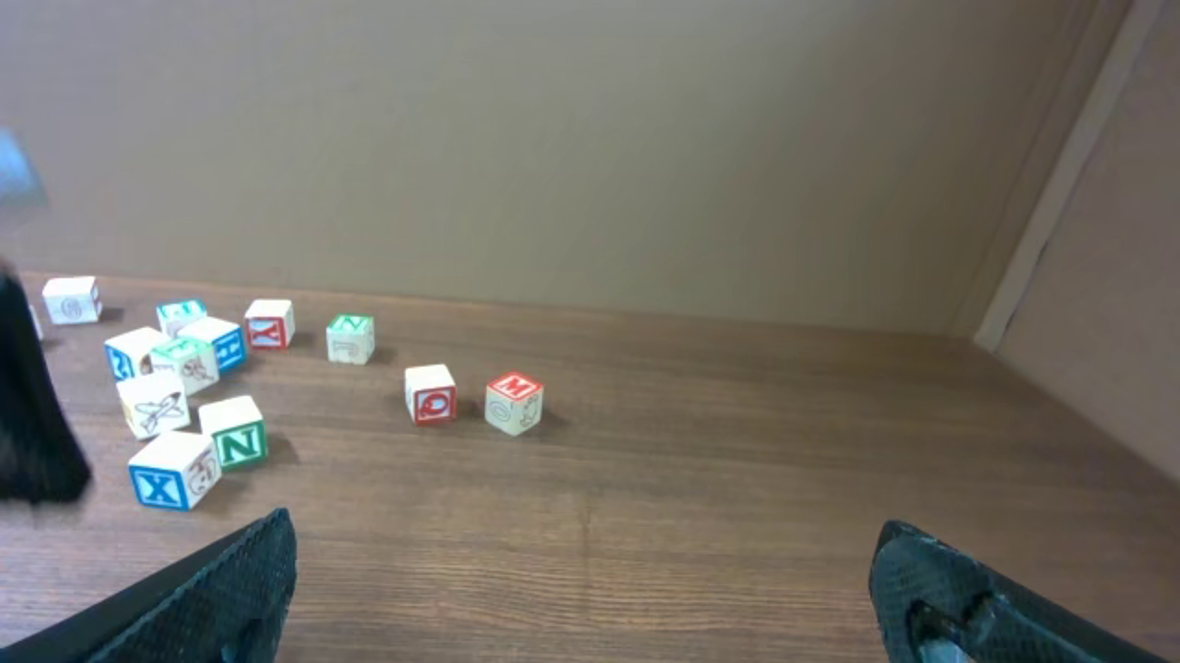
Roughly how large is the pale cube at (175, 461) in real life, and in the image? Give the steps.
True span ≈ 4.3 cm
Edges: (175, 431), (175, 509)
Apparent span = 509 - 431 = 78 px
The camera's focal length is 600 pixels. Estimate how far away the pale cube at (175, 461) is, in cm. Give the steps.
Depth = focal length * true span / apparent span = 600 * 4.3 / 78 = 33.1 cm
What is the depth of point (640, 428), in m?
0.453
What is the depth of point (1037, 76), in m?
0.571
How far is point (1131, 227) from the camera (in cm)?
54.2
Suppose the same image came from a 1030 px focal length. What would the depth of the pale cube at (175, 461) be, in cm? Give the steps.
Depth = focal length * true span / apparent span = 1030 * 4.3 / 78 = 56.8 cm
